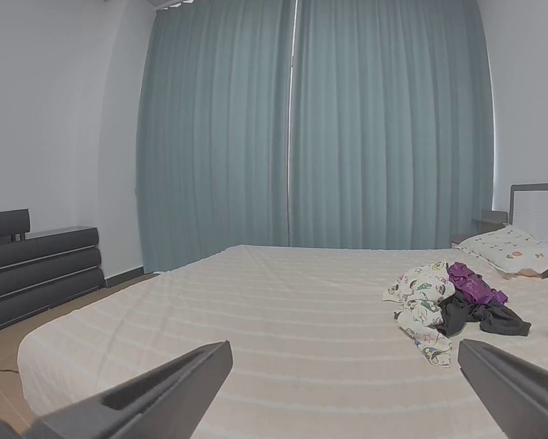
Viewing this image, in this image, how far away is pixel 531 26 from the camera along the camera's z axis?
761 millimetres

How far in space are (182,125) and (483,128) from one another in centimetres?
266.8

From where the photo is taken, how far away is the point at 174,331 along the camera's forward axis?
660 mm

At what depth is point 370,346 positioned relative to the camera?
522 mm

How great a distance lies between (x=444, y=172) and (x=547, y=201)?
0.864 metres

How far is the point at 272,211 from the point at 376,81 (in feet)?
4.484

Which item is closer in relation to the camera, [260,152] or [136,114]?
[260,152]

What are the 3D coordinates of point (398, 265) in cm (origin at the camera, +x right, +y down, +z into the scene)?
(62.8, 23.7, 115.6)

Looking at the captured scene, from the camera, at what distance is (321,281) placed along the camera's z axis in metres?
1.005

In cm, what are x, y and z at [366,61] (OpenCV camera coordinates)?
(68.3, -130.6, 174.1)

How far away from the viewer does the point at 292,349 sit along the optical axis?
0.553 metres

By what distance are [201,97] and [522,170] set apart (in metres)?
2.684

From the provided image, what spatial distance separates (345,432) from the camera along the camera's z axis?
0.302 m

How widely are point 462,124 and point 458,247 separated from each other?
1.026 meters

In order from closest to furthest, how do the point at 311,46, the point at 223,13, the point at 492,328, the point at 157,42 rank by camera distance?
the point at 492,328, the point at 311,46, the point at 223,13, the point at 157,42

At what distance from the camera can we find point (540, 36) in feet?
2.323

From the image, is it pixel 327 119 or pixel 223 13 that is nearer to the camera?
pixel 327 119

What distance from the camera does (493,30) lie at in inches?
47.25

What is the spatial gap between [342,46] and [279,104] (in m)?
0.734

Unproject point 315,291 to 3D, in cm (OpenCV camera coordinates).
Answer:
(14.8, 26.9, 90.3)

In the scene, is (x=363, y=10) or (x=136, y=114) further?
(x=136, y=114)

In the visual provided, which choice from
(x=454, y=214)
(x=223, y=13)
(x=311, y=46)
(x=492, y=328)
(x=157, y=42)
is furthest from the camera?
(x=157, y=42)

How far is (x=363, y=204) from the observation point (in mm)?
1863
